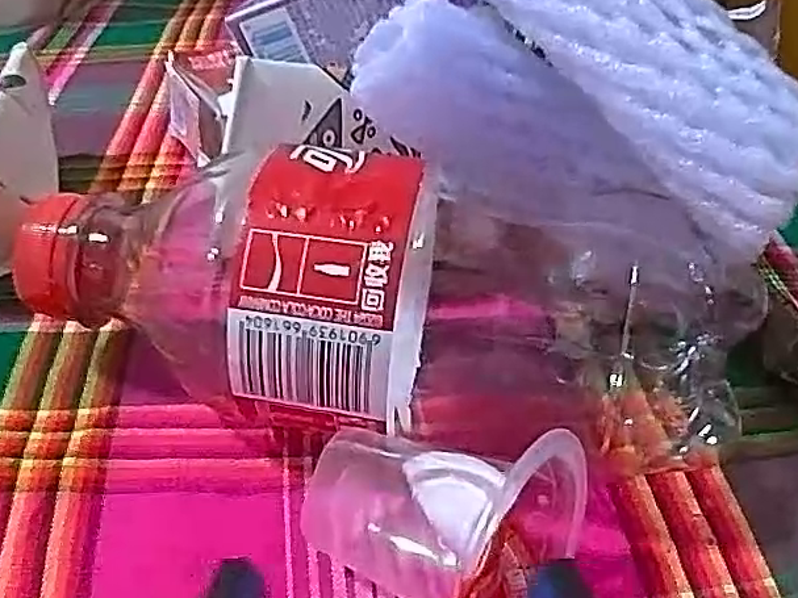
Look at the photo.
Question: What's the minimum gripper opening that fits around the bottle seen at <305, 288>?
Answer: Around 55 millimetres.

